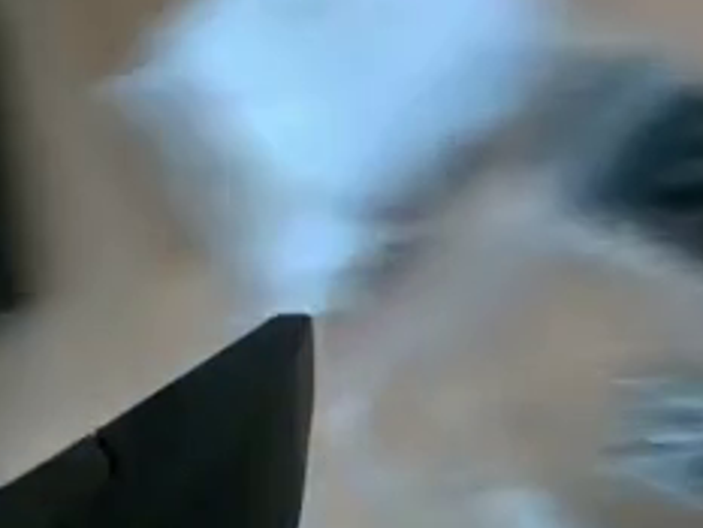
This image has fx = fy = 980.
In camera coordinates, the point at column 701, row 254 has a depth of 6 inches.
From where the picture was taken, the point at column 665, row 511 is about 6 inches away.
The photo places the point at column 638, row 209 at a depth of 6 inches.
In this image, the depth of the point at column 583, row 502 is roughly 6 inches.
